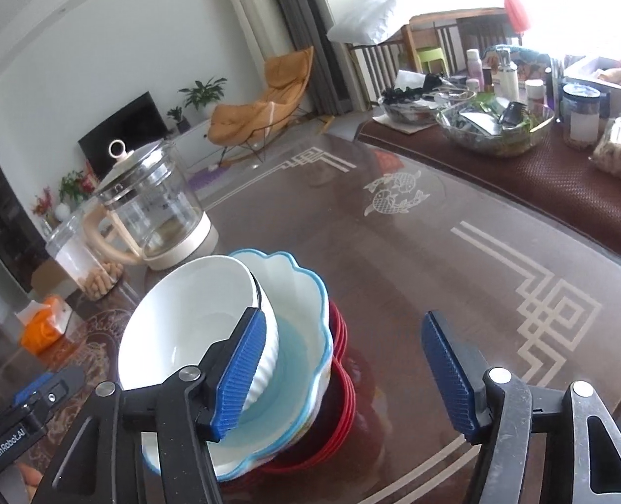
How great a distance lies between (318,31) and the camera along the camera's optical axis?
1.939m

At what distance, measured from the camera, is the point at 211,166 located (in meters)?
2.479

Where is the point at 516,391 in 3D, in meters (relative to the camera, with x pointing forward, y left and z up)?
(0.060, -0.052, -0.038)

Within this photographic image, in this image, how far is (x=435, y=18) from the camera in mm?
1350

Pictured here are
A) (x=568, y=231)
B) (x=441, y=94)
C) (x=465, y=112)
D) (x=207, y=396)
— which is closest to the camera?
(x=207, y=396)

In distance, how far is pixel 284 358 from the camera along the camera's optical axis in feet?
0.523

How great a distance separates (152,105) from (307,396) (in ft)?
9.761

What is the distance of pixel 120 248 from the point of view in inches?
18.64

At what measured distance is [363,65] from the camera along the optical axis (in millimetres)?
1998

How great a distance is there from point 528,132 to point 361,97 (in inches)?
81.32

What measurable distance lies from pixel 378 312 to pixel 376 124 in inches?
27.57

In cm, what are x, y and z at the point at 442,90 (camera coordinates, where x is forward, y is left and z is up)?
(66.3, -33.9, 42.2)

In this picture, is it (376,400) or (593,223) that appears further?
(593,223)

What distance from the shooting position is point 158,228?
46.0cm

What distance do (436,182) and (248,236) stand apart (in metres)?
0.284

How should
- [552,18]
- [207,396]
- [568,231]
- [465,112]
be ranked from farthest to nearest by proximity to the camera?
[552,18] > [465,112] > [568,231] > [207,396]

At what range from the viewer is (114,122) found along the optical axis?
7.294ft

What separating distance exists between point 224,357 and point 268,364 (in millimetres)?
61

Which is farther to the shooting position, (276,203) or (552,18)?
(552,18)

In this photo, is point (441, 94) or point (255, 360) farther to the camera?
point (441, 94)

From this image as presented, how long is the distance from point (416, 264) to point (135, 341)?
0.846ft

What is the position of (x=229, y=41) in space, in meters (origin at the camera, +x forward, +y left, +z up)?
(2.296, 0.815, 1.954)

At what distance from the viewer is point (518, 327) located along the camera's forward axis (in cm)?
19.7
